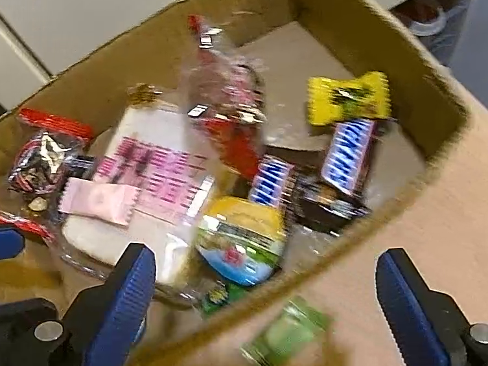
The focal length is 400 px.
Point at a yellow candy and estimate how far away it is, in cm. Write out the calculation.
Pixel: (347, 98)
Edges: (308, 102), (389, 94)
Size in pixels = sqrt((389 - 308)**2 + (102 - 94)**2) = 81 px
Physical size ~ 5.0 cm
Distance = focal length * physical size / size in pixels = 400 * 5.0 / 81 = 24.7 cm
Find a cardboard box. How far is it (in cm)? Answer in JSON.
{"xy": [383, 19], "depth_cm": 20.6}
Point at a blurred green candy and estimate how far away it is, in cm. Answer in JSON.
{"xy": [286, 334], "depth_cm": 19.9}
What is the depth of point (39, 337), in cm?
7.4
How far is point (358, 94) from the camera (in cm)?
23.0
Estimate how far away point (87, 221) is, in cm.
20.4
